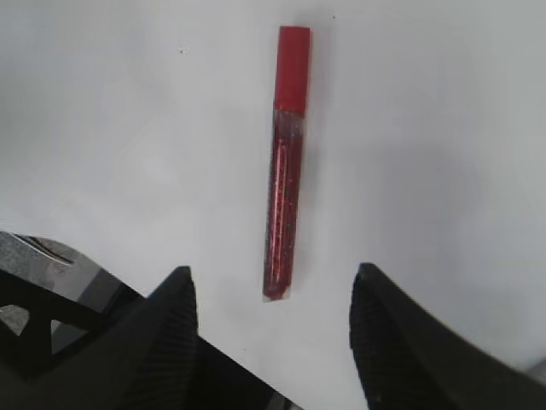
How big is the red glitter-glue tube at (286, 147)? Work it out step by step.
Real size ≈ 12.3 cm
Edges: (276, 299), (295, 26)
Size in the image = √((295 − 276)² + (299 − 26)²) = 274 px
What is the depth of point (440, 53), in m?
0.165
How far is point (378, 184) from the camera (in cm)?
18.7
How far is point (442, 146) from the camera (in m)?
0.177
